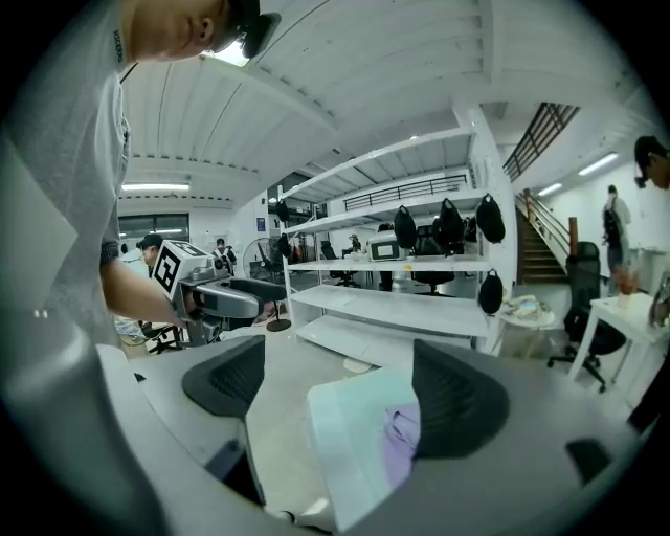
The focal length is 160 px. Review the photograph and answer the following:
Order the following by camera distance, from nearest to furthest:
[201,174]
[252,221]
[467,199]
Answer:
[467,199] < [201,174] < [252,221]

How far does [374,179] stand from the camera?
4.901ft

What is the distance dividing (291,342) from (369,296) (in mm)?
1175

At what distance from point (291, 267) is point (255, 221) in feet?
11.02

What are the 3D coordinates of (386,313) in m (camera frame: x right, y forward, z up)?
(0.388, 1.179, -0.393)

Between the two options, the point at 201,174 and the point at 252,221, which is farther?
the point at 252,221

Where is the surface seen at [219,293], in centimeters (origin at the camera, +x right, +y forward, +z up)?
(-14.8, 16.7, -3.7)

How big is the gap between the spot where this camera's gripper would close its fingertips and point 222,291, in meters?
0.15

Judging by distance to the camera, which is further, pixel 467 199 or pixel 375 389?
pixel 467 199

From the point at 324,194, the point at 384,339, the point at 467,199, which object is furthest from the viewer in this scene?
the point at 324,194

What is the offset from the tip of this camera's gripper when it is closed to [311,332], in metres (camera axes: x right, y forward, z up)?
(-0.314, 1.709, -0.786)

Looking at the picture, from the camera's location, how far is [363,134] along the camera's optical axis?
65.78 inches

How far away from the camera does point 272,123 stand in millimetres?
1541

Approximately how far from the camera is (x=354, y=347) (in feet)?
4.80

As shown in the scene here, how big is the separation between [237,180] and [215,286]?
366.6 cm

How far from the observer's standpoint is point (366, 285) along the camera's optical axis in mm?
3500

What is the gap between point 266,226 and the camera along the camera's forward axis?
440.7cm

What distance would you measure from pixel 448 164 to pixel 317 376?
230.8 centimetres

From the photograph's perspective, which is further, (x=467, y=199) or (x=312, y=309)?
(x=312, y=309)

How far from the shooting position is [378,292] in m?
1.69

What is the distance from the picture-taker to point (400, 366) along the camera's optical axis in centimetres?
56.5

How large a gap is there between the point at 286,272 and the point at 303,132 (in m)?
1.99

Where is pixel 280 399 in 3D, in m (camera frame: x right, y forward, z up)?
(-0.482, 1.027, -1.135)

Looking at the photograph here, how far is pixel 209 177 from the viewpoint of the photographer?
2293 millimetres

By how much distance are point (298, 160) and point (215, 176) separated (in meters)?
1.62

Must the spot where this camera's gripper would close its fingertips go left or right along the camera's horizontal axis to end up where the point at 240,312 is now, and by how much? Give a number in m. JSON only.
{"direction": "left", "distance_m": 0.113}

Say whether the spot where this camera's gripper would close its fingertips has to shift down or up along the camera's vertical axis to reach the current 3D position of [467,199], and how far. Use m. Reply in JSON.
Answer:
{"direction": "up", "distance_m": 0.434}
